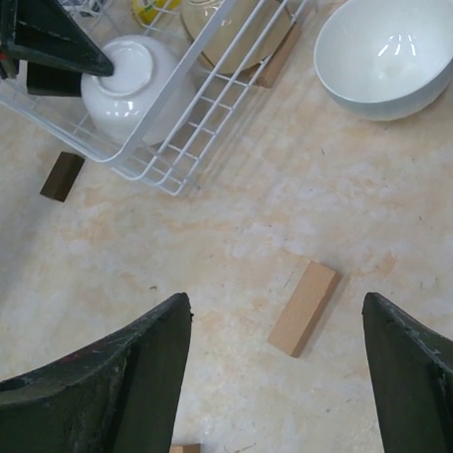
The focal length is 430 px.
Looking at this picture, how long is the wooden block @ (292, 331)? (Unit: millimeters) about 73 mm
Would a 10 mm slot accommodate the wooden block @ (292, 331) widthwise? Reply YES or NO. NO
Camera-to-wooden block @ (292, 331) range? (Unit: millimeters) about 337 mm
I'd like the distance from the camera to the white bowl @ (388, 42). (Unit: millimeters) about 378 mm
